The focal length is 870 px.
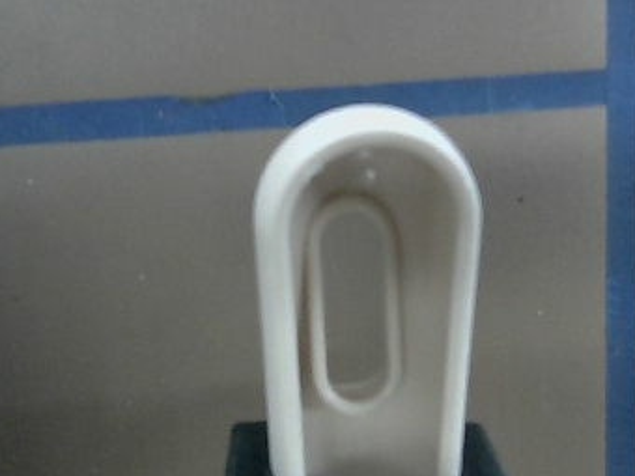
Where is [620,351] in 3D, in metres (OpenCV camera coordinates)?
(0.085, 0.032, 0.246)

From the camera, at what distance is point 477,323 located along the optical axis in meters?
0.239

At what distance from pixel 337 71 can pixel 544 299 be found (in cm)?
8.4

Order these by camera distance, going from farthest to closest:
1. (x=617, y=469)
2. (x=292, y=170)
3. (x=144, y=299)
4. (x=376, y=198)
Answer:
(x=617, y=469)
(x=144, y=299)
(x=376, y=198)
(x=292, y=170)

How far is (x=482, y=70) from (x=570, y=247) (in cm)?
5.4

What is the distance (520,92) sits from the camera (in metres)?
0.231

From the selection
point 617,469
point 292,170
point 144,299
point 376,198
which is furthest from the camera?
point 617,469

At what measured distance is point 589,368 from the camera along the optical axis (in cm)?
24.6

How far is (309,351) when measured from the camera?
162 millimetres

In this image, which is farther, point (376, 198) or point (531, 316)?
point (531, 316)

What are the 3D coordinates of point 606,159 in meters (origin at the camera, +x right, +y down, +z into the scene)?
(0.077, -0.021, 0.236)

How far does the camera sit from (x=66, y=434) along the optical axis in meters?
0.229

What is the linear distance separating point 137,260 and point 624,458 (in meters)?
0.149

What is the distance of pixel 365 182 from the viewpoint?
0.159 metres

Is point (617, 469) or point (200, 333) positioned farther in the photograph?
point (617, 469)

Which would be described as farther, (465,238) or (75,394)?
(75,394)

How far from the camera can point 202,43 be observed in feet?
0.716

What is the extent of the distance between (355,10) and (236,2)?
3.0cm

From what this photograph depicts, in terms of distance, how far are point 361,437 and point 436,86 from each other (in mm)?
102

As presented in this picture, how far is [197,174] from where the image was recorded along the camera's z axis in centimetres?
22.3

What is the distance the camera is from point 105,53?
0.215 meters

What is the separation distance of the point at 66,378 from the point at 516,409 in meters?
0.123

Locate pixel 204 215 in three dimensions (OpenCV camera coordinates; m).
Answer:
(-0.029, -0.006, 0.225)
